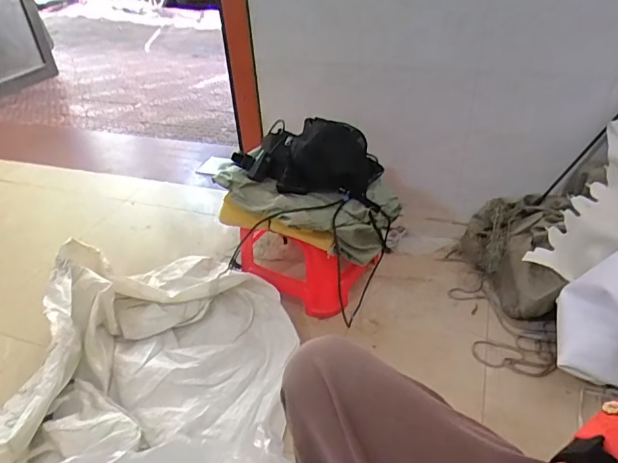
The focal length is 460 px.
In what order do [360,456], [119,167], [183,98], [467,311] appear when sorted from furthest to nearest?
[183,98] → [119,167] → [467,311] → [360,456]

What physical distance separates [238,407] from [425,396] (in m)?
0.58

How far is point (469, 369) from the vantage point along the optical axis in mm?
1013

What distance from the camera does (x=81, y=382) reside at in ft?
3.01

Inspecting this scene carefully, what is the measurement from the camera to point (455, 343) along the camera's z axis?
106.5 cm

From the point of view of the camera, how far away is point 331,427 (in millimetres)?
427

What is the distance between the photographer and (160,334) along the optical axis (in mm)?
1065

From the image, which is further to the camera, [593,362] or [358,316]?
[358,316]

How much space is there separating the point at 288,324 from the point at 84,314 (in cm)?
44.7

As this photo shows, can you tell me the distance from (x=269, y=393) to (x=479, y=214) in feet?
2.81

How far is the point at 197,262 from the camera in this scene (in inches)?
47.74

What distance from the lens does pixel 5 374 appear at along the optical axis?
102.0cm

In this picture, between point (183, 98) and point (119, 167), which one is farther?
point (183, 98)

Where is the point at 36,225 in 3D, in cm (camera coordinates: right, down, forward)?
(-89.6, -2.1, 151.4)

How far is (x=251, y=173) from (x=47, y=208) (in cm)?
91.2

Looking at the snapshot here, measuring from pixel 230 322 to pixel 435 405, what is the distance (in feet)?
2.43

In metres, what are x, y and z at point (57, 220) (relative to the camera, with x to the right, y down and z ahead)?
(-0.838, -0.036, 1.531)

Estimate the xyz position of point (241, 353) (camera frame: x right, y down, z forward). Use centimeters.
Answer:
(-14.4, 25.9, 97.9)

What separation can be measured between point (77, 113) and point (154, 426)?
6.451 feet

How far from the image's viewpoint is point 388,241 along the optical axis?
136.3 centimetres

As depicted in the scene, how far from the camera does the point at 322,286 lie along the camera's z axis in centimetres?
111.7

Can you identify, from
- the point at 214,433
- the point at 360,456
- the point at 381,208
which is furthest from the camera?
the point at 381,208
